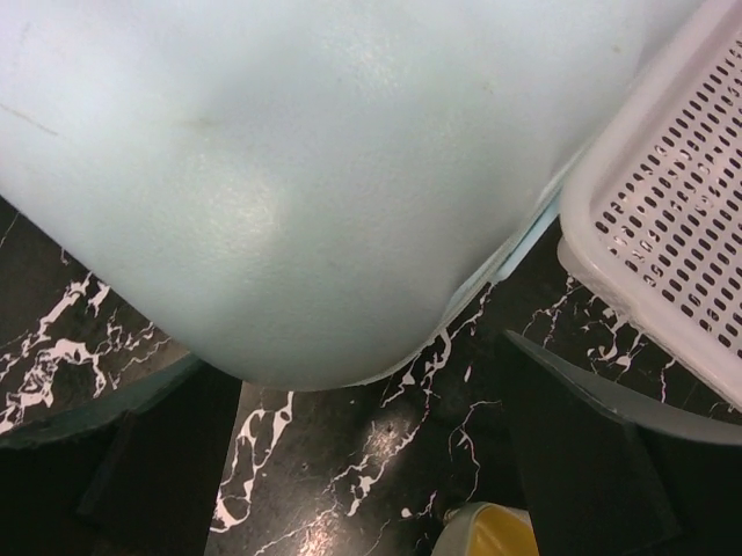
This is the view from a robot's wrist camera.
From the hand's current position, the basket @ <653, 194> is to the right.
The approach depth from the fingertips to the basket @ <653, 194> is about 173 millimetres.
